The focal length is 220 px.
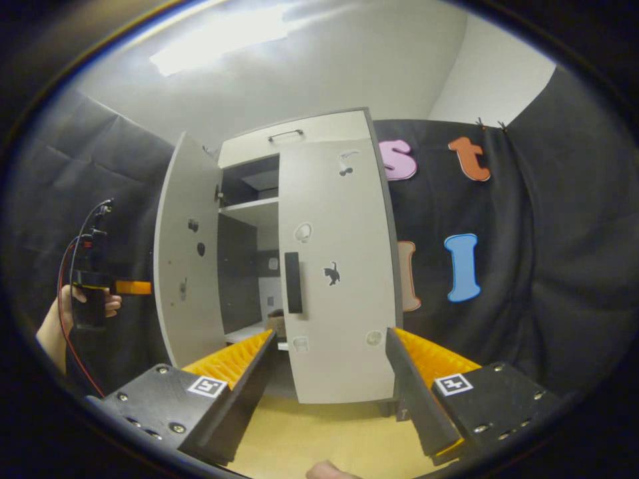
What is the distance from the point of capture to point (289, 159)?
57.0 cm

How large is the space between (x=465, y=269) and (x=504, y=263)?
8.54 inches

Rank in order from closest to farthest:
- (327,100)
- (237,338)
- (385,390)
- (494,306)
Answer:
(385,390), (237,338), (494,306), (327,100)

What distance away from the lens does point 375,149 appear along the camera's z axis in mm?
523

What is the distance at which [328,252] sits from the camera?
497 millimetres

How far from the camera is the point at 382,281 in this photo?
1.508 ft

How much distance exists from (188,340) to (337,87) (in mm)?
2143

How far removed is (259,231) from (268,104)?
1.58 metres

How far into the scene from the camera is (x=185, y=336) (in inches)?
14.78

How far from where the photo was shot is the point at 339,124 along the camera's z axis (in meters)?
0.57

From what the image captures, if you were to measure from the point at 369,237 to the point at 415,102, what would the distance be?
83.54 inches

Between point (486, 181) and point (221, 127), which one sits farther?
point (221, 127)

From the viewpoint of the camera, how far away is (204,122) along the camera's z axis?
1568 millimetres

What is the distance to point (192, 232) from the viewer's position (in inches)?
18.94

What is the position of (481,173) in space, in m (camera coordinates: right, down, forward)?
(0.742, -0.358, 0.730)

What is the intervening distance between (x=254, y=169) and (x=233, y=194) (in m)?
0.12

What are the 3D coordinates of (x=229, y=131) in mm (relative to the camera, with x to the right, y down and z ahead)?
(-957, -1281, 1817)

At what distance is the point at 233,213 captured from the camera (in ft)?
2.14

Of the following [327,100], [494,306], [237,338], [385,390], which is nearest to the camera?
[385,390]

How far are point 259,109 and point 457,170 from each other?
1799mm

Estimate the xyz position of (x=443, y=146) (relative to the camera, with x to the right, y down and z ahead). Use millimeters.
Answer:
(573, -502, 787)

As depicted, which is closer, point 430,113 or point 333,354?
point 333,354

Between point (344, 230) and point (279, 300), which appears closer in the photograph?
point (344, 230)
